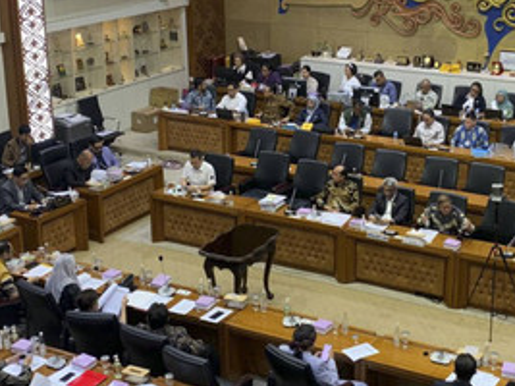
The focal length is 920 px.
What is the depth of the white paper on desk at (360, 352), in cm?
794.1
